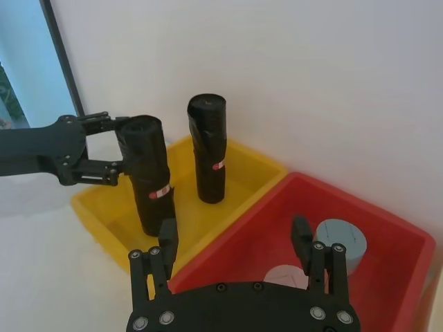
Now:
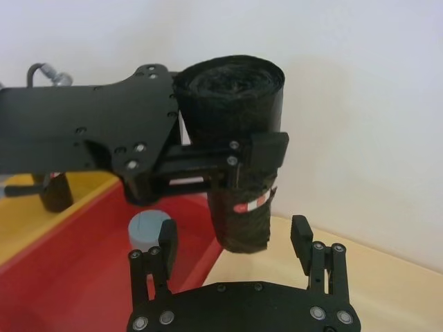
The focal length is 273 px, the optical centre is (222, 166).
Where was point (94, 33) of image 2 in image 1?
[281, 22]
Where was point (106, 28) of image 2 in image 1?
[298, 15]
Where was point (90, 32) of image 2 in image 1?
[276, 22]
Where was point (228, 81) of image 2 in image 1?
moved
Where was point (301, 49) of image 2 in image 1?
out of view
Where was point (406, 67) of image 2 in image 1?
out of view
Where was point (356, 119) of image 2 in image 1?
out of view
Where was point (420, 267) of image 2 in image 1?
out of view
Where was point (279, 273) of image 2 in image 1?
out of view
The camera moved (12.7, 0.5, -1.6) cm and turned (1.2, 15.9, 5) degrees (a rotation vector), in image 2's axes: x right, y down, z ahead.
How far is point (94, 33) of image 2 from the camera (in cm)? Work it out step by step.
Same point in image 1: (281, 22)
Lens distortion: small
Corrected for the turn = (281, 22) rotated by (-1.2, -15.9, -5) degrees = (192, 30)
Disparity in x = 192 - 94 = 98 px
Pixels from centre = 192 - 222 = -30 px
Depth = (focal length * move right - pixels from centre * move ahead) / disparity = (273 * 12.7 - (-30) * (-1.6)) / 98 = (3467.1 - 48) / 98 = 3419.1 / 98 = 34.9 cm
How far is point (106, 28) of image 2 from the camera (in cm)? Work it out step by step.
Same point in image 1: (298, 15)
Lens distortion: small
Corrected for the turn = (298, 15) rotated by (-1.2, -15.9, -5) degrees = (208, 24)
Disparity in x = 208 - 106 = 102 px
Pixels from centre = 208 - 222 = -14 px
Depth = (focal length * move right - pixels from centre * move ahead) / disparity = (273 * 12.7 - (-14) * (-1.6)) / 102 = (3467.1 - 22.4) / 102 = 3444.7 / 102 = 33.8 cm
